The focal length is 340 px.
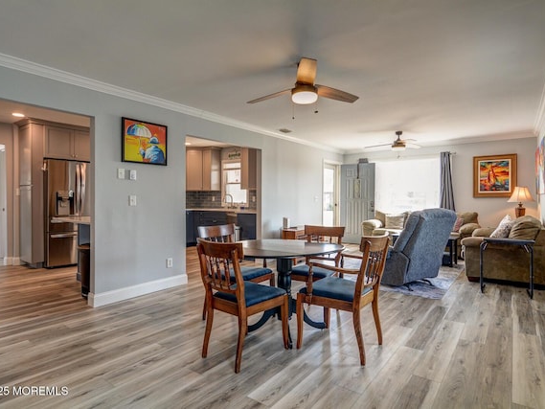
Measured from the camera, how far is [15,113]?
5.08 metres

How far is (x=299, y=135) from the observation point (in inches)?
255

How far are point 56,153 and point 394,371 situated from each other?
233 inches

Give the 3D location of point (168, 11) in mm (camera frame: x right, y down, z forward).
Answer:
(-688, -1279, 2246)

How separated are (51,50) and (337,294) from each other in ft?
10.1

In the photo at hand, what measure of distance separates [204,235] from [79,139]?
4.06 m

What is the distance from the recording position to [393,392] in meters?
1.99

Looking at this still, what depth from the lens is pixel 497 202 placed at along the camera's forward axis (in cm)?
665

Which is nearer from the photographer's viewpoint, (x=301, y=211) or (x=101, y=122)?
(x=101, y=122)

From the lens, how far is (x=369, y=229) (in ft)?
24.2

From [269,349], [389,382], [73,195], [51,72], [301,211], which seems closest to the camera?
[389,382]

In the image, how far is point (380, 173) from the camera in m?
8.28

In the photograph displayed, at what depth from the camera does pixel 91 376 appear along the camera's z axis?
223 centimetres

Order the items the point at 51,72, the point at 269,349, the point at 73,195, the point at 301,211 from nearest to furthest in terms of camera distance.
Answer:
the point at 269,349 < the point at 51,72 < the point at 73,195 < the point at 301,211

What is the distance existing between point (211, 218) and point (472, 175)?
583 cm

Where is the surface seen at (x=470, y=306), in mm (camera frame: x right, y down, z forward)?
(2150, 1100, 3600)

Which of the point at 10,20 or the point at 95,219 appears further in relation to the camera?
the point at 95,219

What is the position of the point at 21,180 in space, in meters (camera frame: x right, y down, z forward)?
(-4.24, -0.41, 5.81)

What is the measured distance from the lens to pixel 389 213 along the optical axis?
7980 mm

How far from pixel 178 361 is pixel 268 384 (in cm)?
72

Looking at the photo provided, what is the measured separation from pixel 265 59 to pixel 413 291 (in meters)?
3.22

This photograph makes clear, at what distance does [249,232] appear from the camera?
6619 millimetres

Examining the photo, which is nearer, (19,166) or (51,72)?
(51,72)
